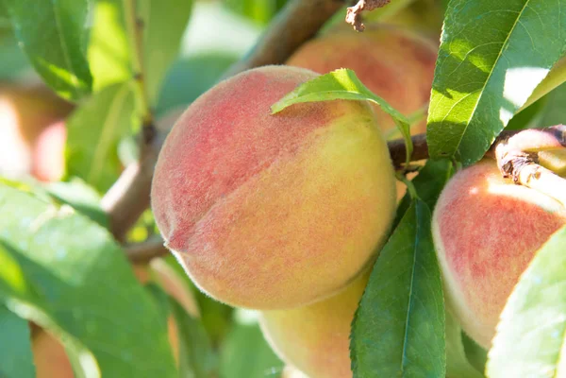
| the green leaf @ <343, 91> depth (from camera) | 31.8 cm |
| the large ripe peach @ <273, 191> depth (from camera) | 31.7 cm |
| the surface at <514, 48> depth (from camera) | 32.1 cm |
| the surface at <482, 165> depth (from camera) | 33.3 cm |
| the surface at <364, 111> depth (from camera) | 33.9 cm |
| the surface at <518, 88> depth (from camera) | 31.8 cm |
